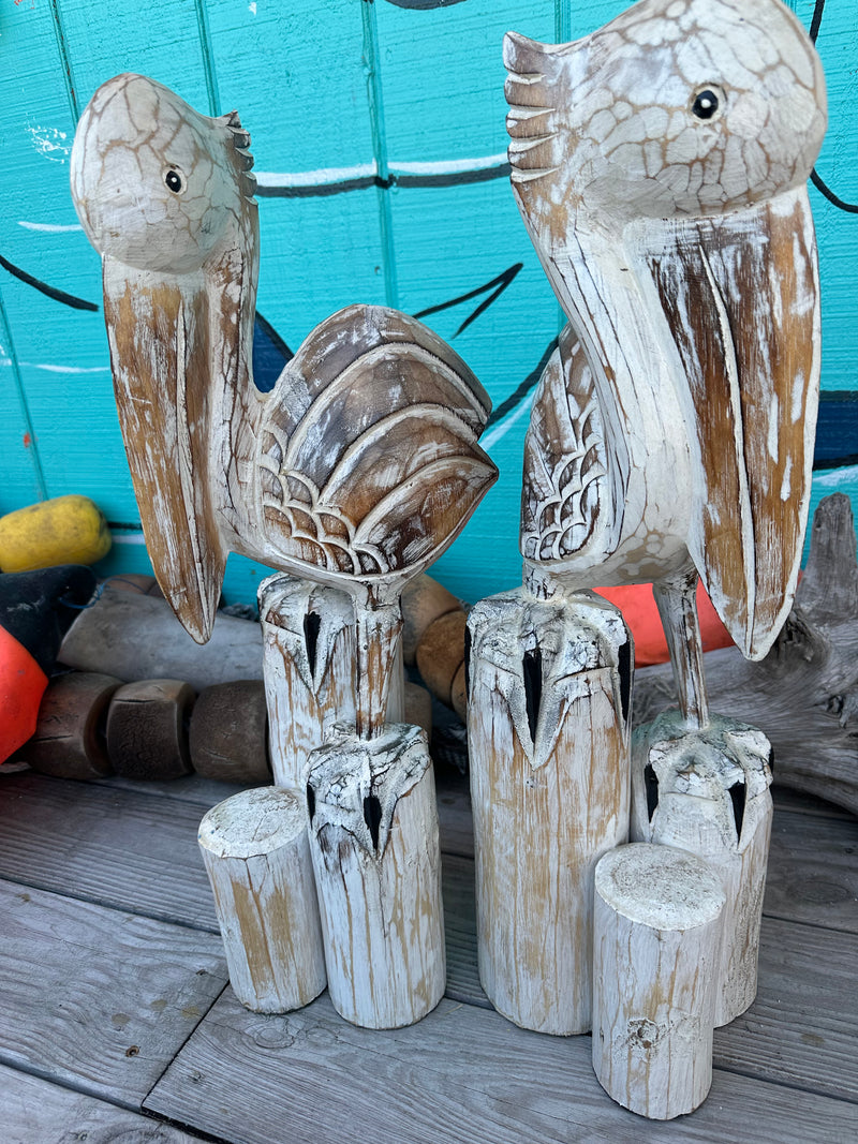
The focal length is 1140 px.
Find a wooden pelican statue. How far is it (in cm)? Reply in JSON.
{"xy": [232, 441], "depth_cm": 69.9}
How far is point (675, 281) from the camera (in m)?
0.573
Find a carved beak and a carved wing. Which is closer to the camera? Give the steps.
Carved beak: at (744, 399), depth ~ 57.6 cm
Carved wing: at (371, 447), depth ~ 67.2 cm
Depths: 57.6 < 67.2
Closer to the camera: carved beak
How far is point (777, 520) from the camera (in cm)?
58.9
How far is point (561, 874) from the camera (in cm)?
70.9
